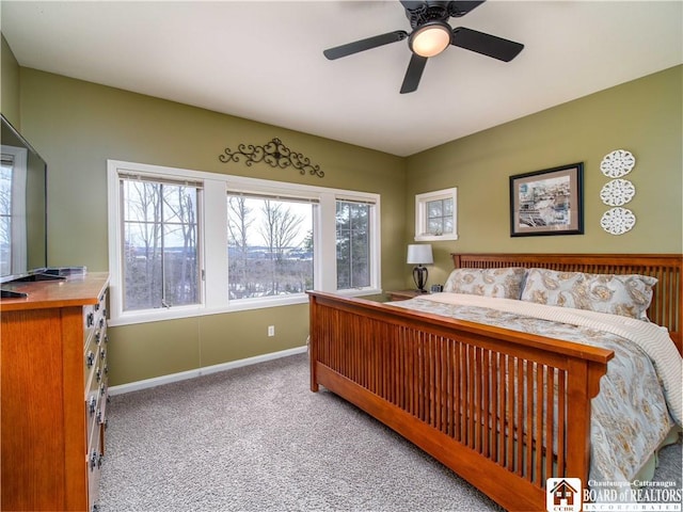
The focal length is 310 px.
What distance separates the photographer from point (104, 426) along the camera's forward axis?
196 cm

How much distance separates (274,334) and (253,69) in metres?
2.69

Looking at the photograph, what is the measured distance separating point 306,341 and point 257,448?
194 centimetres

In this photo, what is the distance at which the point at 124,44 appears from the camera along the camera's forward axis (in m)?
2.16

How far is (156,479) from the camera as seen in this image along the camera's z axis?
5.65 ft

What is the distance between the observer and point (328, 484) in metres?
1.68

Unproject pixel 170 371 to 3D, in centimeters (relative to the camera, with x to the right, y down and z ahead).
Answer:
(-166, 112, 299)

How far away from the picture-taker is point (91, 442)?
1.29 metres

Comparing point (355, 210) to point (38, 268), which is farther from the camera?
point (355, 210)

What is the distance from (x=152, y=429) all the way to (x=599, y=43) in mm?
4184

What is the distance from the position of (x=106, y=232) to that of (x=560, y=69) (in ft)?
13.3

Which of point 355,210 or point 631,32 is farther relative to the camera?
point 355,210

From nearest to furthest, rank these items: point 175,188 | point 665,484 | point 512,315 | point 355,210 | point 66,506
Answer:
point 66,506
point 665,484
point 512,315
point 175,188
point 355,210

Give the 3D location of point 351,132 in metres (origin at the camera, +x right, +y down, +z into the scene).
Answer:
(0.13, -1.54, 3.86)

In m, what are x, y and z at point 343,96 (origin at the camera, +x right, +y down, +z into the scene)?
(0.02, -1.52, 2.94)

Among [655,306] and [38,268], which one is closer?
[38,268]

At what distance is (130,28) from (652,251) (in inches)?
168

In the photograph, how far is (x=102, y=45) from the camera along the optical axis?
2.16 metres

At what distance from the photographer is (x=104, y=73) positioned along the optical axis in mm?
2500

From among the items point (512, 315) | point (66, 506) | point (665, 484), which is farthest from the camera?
point (512, 315)

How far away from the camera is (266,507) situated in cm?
154

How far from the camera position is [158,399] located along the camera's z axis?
8.66ft

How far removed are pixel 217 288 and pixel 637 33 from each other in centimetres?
398
